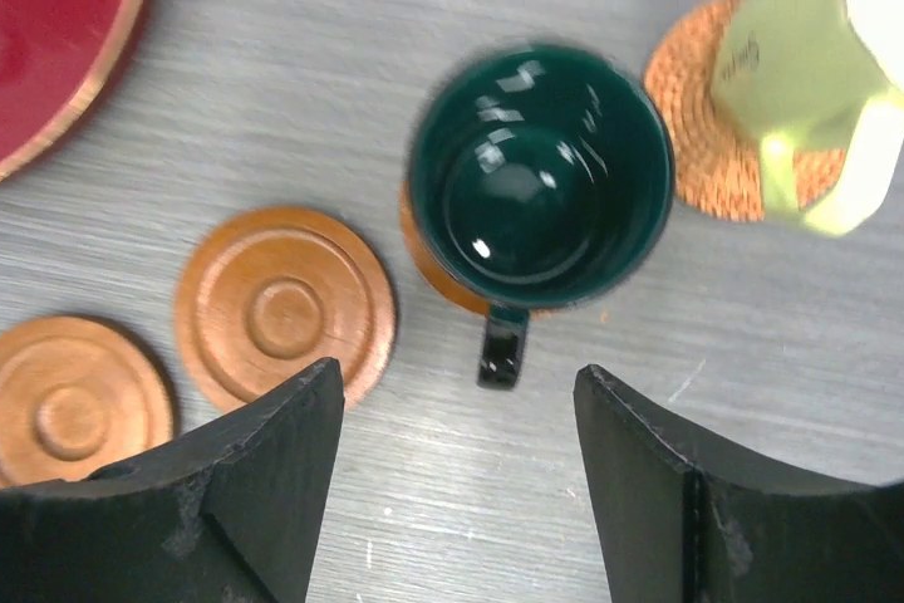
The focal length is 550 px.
In the photo, does the pale yellow cup at (821, 88) appear to the left of the hand? Return a boolean.
=> false
What is the depth value of the pale yellow cup at (821, 88)? I need it in m. Answer in a sentence.
=> The camera's distance to the pale yellow cup at (821, 88) comes out to 0.173 metres.
Robot, how far forward along the gripper's axis is the woven coaster at (696, 138) from your fingertips? I need it in m. Answer in a sentence.
=> To be level with the woven coaster at (696, 138), the gripper must still advance 0.148 metres.
Which way, and how far, should the hand shift sideways to be centered on the woven coaster at (696, 138)? I need it in m. Answer in a sentence.
=> Measured sideways from the fingers, the position of the woven coaster at (696, 138) is 0.114 metres to the right.
